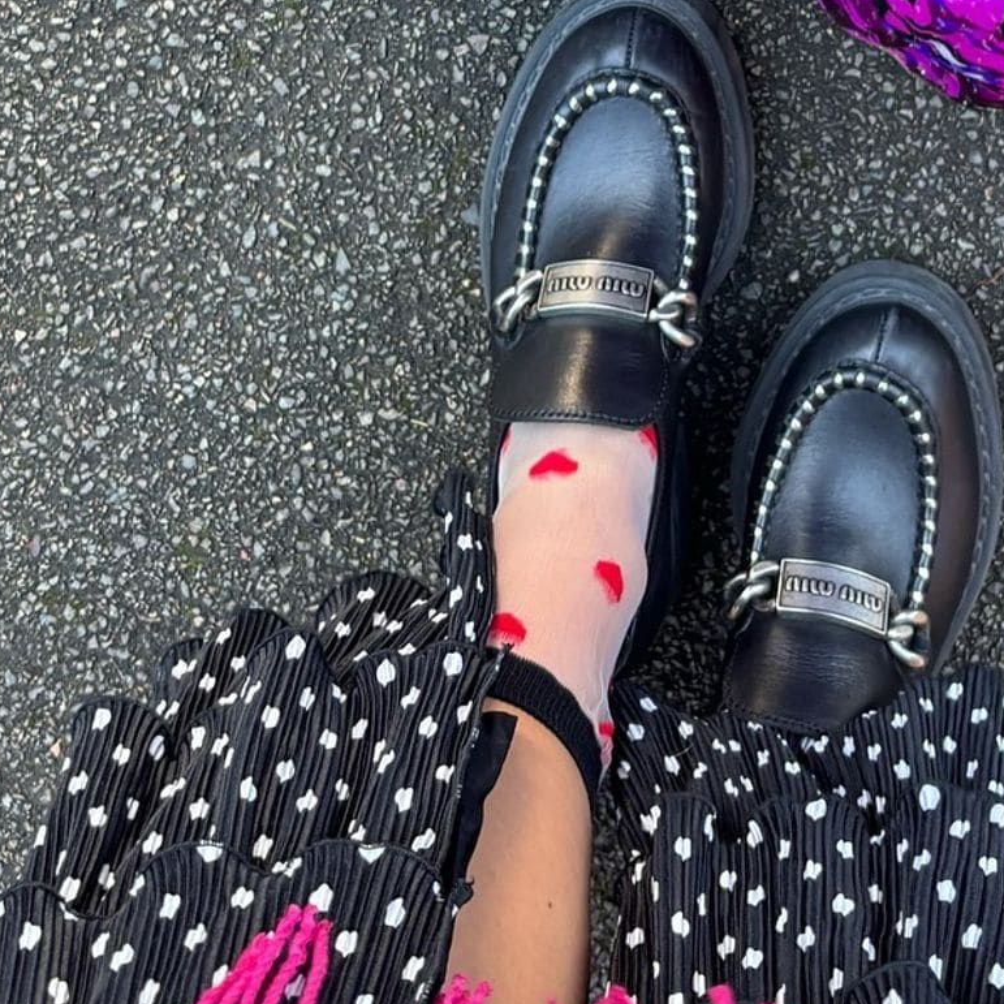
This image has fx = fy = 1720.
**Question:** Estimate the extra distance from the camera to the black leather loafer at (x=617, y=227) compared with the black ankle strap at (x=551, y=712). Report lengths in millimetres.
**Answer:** Measured from the camera, the black leather loafer at (x=617, y=227) sits behind the black ankle strap at (x=551, y=712) by 112 mm.

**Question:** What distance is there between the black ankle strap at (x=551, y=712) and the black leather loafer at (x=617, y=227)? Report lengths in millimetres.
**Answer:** From the black ankle strap at (x=551, y=712) to the black leather loafer at (x=617, y=227) it is 196 mm.

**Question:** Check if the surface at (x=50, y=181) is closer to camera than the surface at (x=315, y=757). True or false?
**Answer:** False

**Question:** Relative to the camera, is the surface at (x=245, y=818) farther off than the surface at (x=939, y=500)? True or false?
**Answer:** False

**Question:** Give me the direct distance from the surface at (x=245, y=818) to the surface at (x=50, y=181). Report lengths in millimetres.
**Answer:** The distance from the surface at (x=245, y=818) to the surface at (x=50, y=181) is 303 mm.

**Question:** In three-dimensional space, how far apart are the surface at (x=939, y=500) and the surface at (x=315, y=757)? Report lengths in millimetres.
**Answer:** distance from the surface at (x=939, y=500) to the surface at (x=315, y=757) is roughly 284 mm

